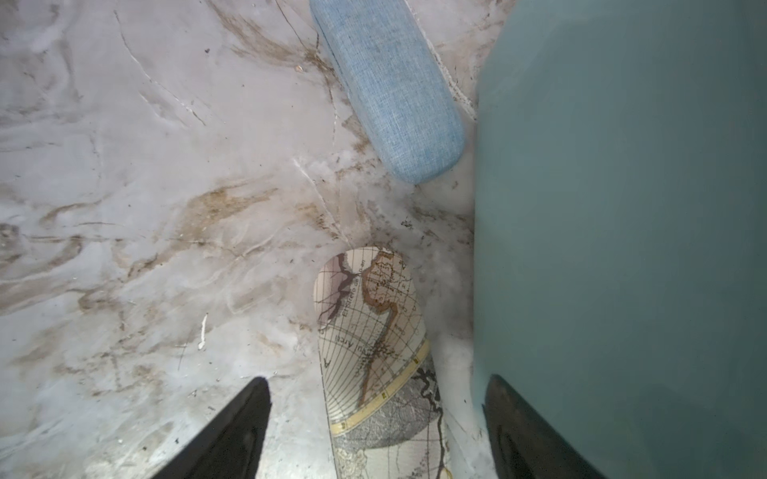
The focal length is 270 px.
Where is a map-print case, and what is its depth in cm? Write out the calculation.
Pixel: (374, 339)
Edges: (321, 374), (431, 359)
Span in pixels = sqrt((431 - 321)^2 + (374 - 359)^2) = 111 px
Real span ≈ 5.9 cm
Depth = focal length * real span / span in pixels = 270 * 5.9 / 111 = 14.4 cm
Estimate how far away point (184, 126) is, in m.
0.181
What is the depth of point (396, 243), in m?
0.188
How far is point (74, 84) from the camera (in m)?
0.175
